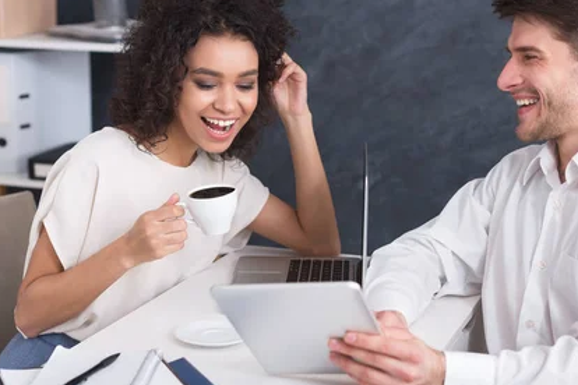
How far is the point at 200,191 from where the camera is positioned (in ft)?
5.68

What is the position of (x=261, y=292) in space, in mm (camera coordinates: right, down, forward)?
(-35, 129, 1285)

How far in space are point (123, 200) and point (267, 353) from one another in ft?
2.07

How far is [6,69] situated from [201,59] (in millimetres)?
1279

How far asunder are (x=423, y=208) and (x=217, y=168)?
1.12m

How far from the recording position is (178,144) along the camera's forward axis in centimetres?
201

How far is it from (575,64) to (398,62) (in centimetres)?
131

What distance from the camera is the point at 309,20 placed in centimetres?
304

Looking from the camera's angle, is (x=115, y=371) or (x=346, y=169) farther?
(x=346, y=169)

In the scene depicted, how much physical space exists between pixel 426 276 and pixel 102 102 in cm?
179

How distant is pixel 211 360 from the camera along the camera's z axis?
148 centimetres

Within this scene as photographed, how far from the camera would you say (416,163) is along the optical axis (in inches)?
119

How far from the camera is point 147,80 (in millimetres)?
1931

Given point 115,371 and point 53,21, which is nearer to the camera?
point 115,371

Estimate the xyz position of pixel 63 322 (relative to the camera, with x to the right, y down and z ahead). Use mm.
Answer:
(-428, 248, 1893)

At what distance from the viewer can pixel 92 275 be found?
1.77m

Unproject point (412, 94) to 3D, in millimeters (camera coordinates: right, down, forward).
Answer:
(374, -298, 2978)

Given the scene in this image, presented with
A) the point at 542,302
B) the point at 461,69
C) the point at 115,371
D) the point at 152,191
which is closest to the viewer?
the point at 115,371

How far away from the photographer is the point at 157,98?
1929 millimetres

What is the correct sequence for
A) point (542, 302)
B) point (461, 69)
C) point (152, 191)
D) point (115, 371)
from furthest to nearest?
point (461, 69)
point (152, 191)
point (542, 302)
point (115, 371)

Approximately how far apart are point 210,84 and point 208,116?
6cm

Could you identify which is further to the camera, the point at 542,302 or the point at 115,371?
the point at 542,302

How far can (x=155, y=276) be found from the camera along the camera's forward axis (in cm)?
195
